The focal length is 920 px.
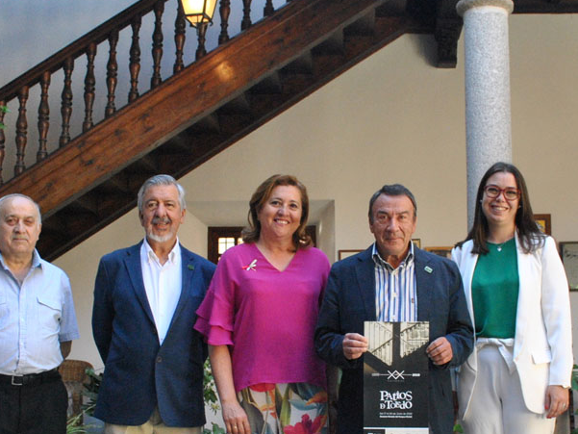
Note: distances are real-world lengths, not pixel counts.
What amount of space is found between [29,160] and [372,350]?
21.9ft

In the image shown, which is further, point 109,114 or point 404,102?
point 404,102

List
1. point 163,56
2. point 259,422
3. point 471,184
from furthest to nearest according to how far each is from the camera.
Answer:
point 163,56 → point 471,184 → point 259,422

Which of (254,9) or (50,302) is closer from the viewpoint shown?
(50,302)

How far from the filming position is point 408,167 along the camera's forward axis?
9.12m

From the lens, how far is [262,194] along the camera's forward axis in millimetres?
3730

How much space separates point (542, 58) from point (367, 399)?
6757 mm

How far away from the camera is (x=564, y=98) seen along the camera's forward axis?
30.0ft

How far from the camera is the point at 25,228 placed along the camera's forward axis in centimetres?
395

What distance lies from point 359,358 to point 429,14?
647 centimetres

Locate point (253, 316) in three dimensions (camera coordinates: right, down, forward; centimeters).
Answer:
(-14, 39, 361)

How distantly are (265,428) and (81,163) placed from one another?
4.36 metres

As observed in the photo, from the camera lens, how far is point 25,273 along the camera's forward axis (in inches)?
158

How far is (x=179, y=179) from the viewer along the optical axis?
9304 millimetres

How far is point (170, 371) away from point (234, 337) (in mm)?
313

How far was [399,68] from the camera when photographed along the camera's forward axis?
9.34 meters

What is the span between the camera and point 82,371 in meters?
8.85

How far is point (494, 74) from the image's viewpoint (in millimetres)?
6030

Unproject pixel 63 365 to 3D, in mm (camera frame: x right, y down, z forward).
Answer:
(-2137, 1420, 8931)

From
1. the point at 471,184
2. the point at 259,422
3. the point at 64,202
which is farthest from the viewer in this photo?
the point at 64,202

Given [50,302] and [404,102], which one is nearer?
[50,302]

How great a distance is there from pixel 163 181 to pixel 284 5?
13.7ft

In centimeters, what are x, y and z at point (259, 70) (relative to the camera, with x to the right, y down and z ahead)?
(-23, -118, 760)
